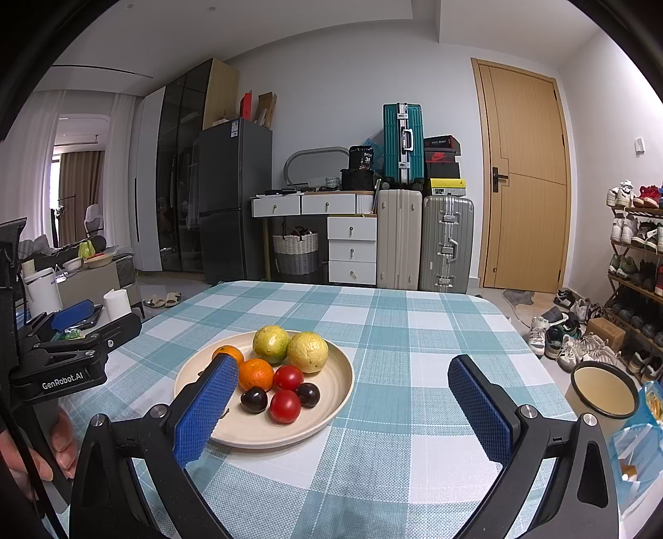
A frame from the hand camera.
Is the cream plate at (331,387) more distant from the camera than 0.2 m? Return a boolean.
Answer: true
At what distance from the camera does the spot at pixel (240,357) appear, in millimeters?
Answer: 275 mm
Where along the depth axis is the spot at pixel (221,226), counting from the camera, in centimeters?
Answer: 194.3 cm
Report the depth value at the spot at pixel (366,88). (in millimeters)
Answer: 1794 mm
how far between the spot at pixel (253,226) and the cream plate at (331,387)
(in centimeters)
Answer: 199.8 cm
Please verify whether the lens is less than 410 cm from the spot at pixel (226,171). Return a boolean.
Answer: true
